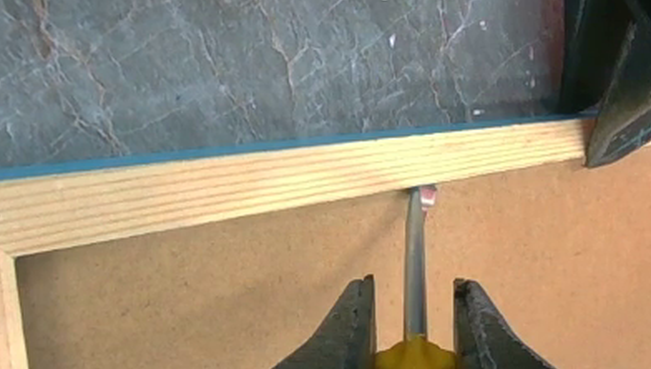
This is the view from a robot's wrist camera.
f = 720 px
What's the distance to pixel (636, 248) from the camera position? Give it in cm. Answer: Close to 30.5 cm.
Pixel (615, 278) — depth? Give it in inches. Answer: Its depth is about 11.7 in.
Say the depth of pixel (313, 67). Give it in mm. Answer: Roughly 210 mm from the viewpoint.
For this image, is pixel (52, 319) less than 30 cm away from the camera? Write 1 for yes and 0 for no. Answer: 1
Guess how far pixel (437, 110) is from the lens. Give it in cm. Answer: Pixel (437, 110) sits about 23.9 cm away.
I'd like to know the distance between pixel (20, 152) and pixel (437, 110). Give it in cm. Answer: Best guess: 12.7 cm.
